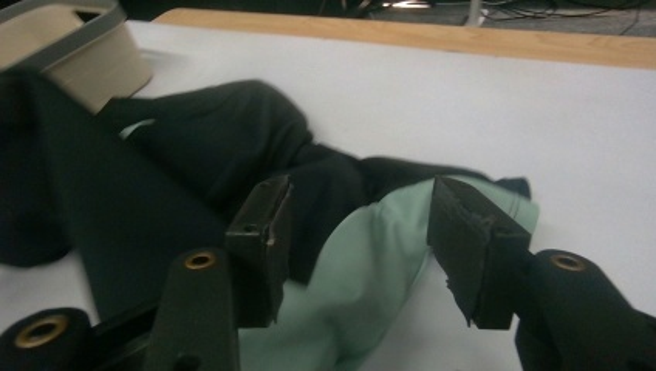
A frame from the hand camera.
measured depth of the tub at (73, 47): 33.4 centimeters
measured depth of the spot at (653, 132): 24.7 centimeters
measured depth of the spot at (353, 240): 18.2 centimeters
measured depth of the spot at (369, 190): 23.3 centimeters
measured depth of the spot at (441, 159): 26.4 centimeters
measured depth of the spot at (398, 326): 19.0 centimeters
